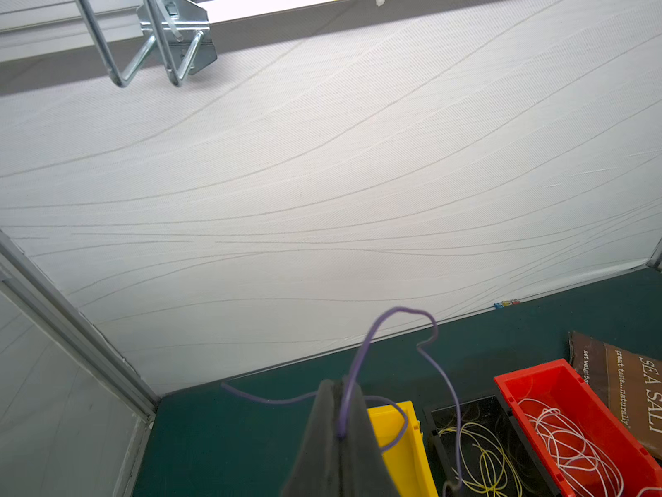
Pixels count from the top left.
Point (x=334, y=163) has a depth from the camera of 399 mm.
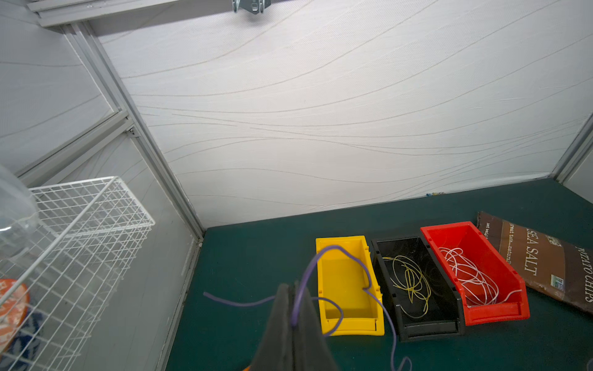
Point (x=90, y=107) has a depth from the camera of 405 mm.
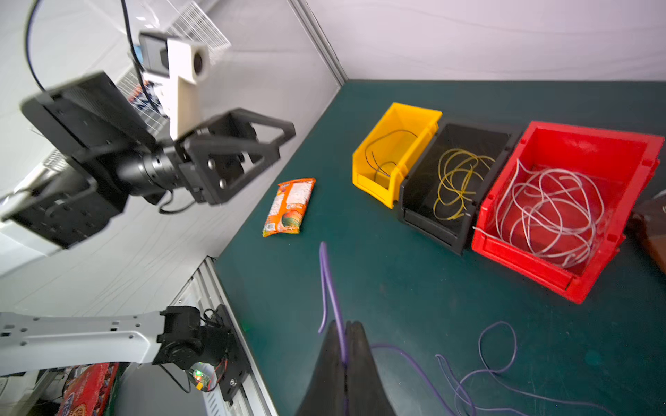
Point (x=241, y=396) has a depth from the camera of 441 mm.
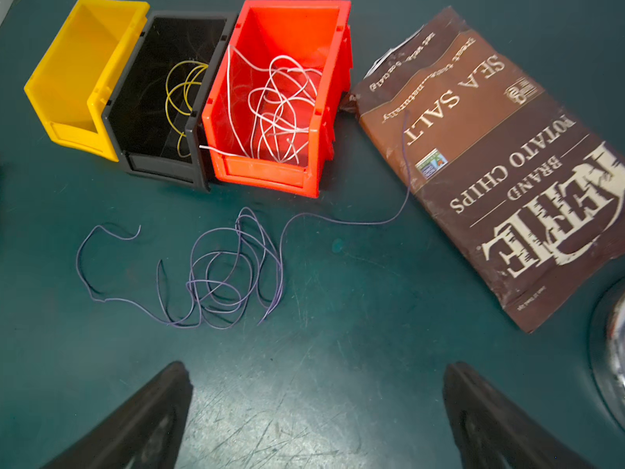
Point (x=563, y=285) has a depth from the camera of 231 mm.
